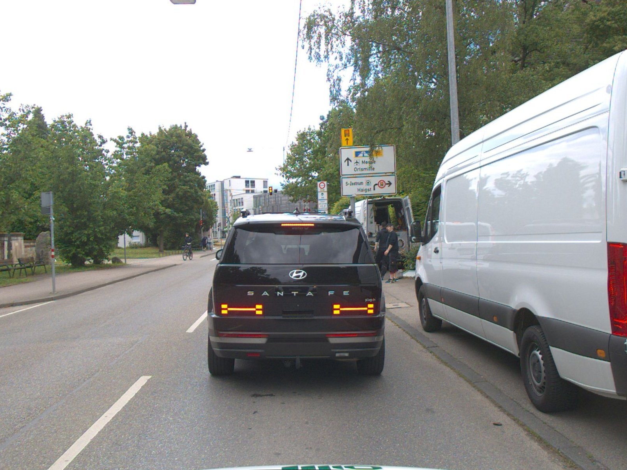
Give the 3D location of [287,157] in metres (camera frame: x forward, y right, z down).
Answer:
(62.29, -2.55, -7.27)

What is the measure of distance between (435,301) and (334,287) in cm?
356

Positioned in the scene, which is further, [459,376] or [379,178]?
[379,178]

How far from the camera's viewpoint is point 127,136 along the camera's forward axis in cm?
3420

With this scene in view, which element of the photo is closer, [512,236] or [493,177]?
[512,236]

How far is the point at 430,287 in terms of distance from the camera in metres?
9.21

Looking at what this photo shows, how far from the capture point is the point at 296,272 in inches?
232

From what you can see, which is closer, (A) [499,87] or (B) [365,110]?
(A) [499,87]

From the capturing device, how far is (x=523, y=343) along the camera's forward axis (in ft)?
19.3

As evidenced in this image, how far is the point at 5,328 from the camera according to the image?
11.7m

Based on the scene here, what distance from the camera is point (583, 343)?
4.62 meters

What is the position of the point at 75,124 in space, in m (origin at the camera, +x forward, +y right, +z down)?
(30.53, -11.58, -5.13)

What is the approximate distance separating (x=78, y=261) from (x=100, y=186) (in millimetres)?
4100

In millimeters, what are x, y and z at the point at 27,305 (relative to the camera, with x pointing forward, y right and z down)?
(16776, -7663, 1790)

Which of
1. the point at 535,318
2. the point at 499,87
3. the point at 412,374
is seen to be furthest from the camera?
the point at 499,87

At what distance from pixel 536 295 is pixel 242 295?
262cm

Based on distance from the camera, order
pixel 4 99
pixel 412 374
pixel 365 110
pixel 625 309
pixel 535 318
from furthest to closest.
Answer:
pixel 365 110
pixel 4 99
pixel 412 374
pixel 535 318
pixel 625 309

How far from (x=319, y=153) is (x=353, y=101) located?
3633 centimetres

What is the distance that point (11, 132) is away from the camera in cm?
2329

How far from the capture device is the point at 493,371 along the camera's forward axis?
6856 millimetres

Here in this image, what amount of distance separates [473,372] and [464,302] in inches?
35.8

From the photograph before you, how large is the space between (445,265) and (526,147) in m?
2.87

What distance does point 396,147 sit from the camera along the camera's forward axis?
2288 cm
